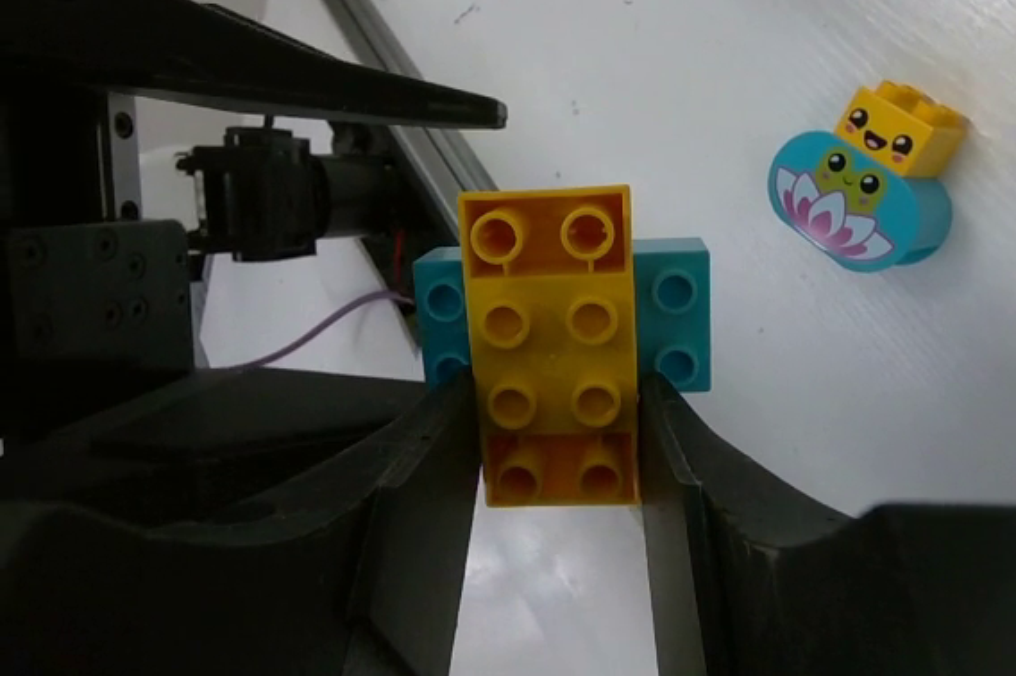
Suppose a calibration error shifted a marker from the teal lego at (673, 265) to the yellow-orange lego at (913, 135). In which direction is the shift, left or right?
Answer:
Right.
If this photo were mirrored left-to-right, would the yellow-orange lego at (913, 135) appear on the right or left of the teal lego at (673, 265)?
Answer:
Left.
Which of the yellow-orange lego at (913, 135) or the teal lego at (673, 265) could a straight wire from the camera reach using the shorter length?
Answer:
The teal lego.
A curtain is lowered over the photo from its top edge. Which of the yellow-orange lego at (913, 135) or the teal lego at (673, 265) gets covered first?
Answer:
The yellow-orange lego.
